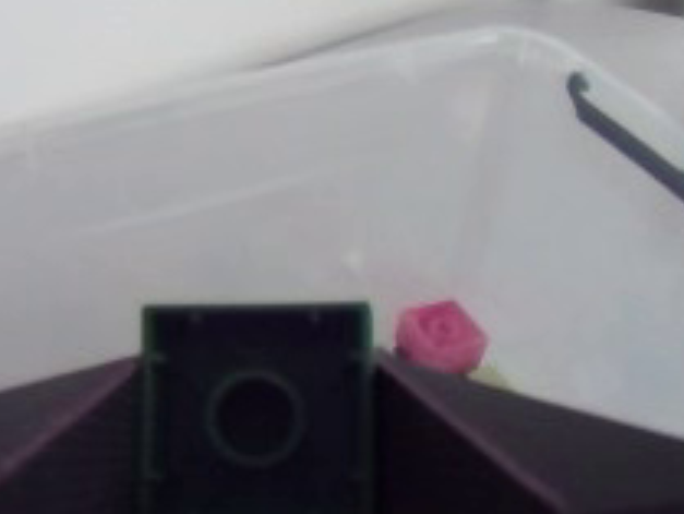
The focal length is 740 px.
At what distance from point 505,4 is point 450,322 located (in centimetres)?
53.8

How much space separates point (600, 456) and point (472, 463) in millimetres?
11

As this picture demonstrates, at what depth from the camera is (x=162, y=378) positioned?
9.6 centimetres

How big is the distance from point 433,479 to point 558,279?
263 millimetres

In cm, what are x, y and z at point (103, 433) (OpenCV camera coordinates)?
(-2.5, 2.0, 7.6)

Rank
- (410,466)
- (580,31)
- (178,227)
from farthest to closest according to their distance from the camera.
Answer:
(580,31) > (178,227) > (410,466)

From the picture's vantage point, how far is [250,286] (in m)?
0.29

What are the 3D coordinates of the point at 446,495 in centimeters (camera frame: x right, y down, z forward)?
(1.0, 2.3, 6.9)

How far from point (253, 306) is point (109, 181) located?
145 millimetres

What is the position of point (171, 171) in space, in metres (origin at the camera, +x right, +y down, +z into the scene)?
(-0.056, -0.028, 0.238)

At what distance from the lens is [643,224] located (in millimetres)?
276

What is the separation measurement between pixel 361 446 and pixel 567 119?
23.3 centimetres

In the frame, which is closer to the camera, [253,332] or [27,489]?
[27,489]

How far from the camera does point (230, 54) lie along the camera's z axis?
0.59 meters

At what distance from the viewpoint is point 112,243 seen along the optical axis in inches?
9.48

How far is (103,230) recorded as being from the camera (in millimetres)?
236

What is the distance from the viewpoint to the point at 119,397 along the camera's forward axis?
0.08m

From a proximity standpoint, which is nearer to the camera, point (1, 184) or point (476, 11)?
point (1, 184)

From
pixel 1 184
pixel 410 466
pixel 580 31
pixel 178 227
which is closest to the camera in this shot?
pixel 410 466

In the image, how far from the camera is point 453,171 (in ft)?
1.04

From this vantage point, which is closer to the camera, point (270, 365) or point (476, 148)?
point (270, 365)

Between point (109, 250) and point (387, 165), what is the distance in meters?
0.12

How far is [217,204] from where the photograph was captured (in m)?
0.26
